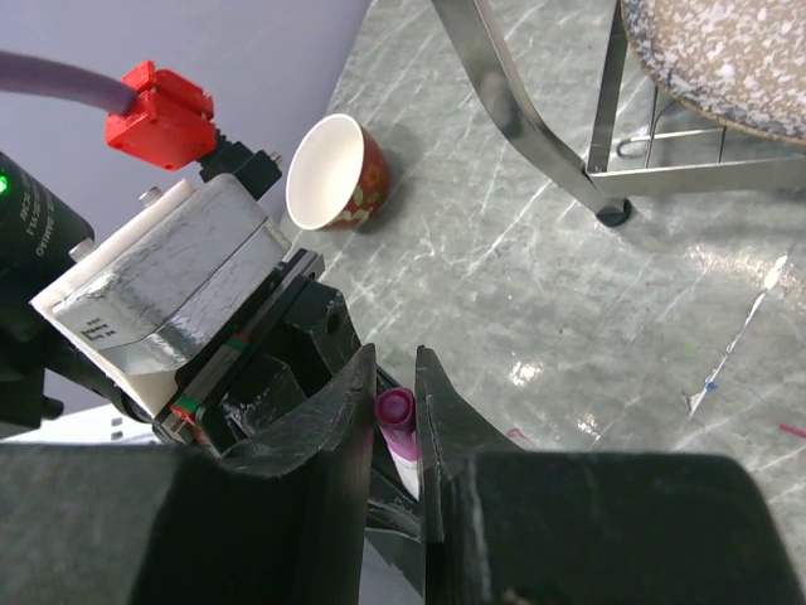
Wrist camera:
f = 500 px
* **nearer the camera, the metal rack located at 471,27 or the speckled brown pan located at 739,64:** The metal rack
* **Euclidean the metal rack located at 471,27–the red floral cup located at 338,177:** 32.4 cm
